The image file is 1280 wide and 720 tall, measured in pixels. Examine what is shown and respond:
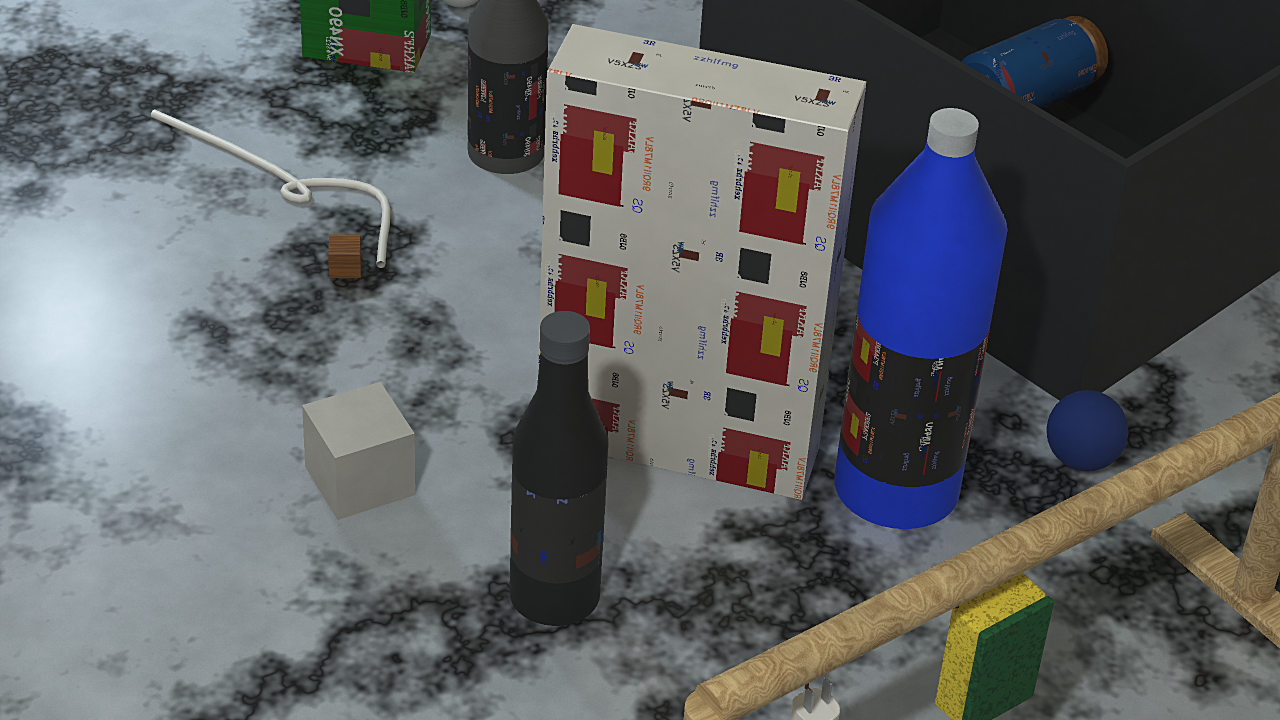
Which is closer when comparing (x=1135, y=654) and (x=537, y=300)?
(x=1135, y=654)

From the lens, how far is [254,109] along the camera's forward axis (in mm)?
2092

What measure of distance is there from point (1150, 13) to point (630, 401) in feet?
1.907

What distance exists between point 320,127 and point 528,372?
340 mm

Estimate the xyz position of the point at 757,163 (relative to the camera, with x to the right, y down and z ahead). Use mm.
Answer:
(73, -123, 1605)

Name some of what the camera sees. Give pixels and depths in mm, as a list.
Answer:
- sponge (994, 650): 1489 mm

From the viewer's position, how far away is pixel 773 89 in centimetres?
160.0

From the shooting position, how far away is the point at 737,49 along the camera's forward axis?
6.462 ft

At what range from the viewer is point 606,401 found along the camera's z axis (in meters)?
1.768

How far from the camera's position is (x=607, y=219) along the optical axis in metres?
1.666

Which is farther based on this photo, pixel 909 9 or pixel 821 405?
pixel 909 9

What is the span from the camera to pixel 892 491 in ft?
5.709

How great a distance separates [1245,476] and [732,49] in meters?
0.505

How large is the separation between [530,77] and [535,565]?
491 mm

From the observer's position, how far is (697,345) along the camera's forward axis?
1714 millimetres

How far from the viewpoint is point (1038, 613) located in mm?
1496

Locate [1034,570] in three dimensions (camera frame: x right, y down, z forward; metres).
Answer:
(0.267, 0.142, 1.738)

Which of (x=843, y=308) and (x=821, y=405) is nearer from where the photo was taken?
(x=821, y=405)
